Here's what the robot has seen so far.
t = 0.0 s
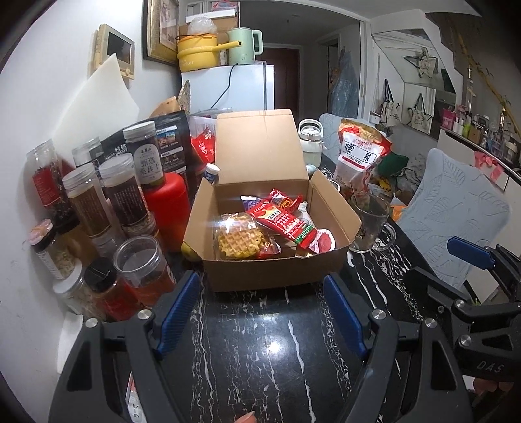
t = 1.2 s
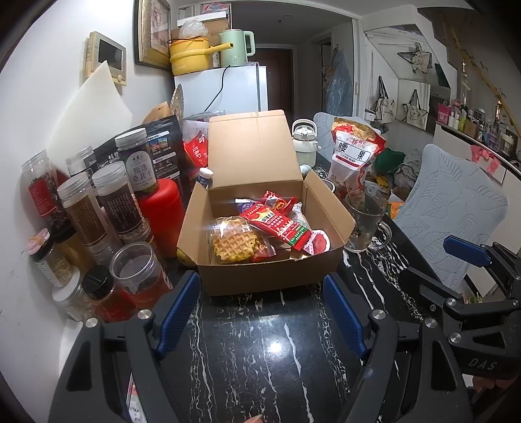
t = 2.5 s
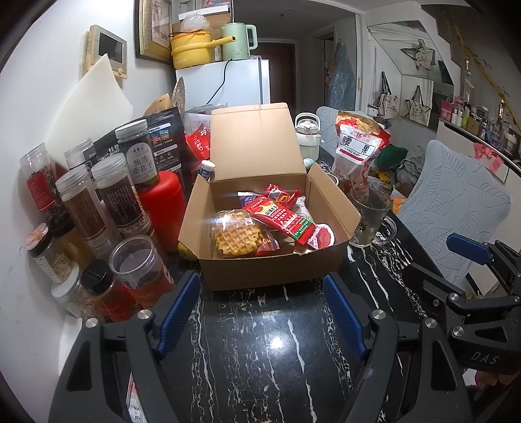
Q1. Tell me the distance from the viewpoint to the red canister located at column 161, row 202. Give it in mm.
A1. approx. 328 millimeters

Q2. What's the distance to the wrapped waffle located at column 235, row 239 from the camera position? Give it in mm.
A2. approx. 363 millimeters

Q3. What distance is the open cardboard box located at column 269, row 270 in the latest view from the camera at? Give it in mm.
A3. approx. 295 millimeters

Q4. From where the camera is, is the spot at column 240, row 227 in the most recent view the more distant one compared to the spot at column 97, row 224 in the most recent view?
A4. yes

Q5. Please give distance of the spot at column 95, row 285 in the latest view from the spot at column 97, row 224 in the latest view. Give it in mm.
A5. approx. 92 millimeters

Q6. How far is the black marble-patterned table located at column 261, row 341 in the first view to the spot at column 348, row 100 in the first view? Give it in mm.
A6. approx. 2343 millimeters

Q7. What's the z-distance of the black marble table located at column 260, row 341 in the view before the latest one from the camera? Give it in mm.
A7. approx. 263 millimeters

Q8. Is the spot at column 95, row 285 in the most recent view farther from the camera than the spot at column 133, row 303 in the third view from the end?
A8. no

